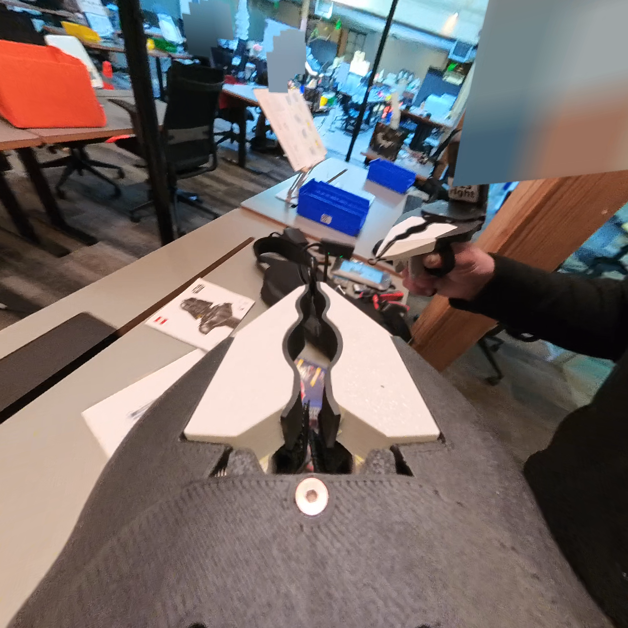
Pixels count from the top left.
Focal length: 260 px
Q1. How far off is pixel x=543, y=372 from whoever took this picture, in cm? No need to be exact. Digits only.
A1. 202

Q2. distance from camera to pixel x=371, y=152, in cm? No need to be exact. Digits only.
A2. 288

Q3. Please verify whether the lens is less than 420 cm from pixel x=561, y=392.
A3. Yes

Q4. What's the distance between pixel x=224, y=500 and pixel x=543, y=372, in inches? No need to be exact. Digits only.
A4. 106

